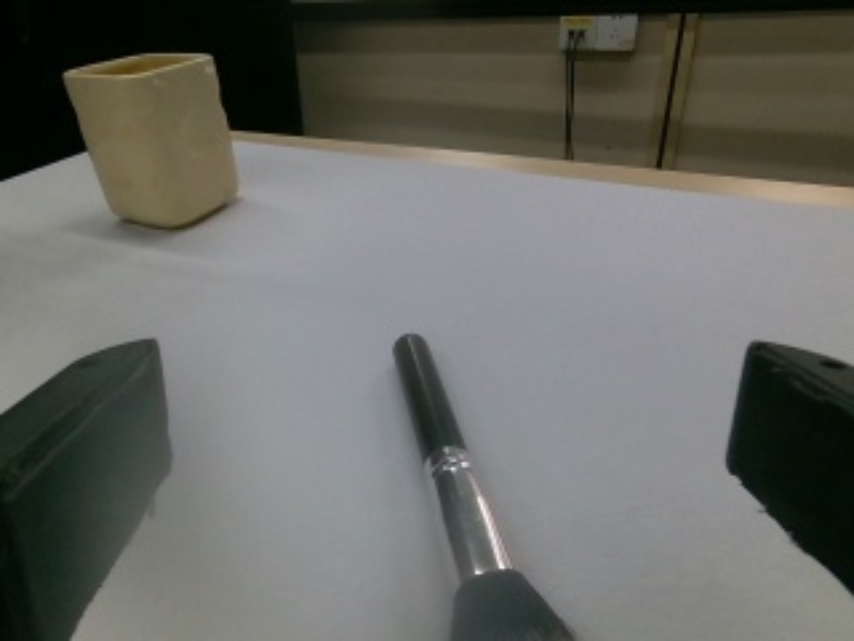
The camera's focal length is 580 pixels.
Which side edge of the image is the cup not close to, left or right? Return JSON.
Answer: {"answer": "right"}
Is a right pan the correct fix for the cup being off-centre? Return JSON.
Answer: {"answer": "no"}
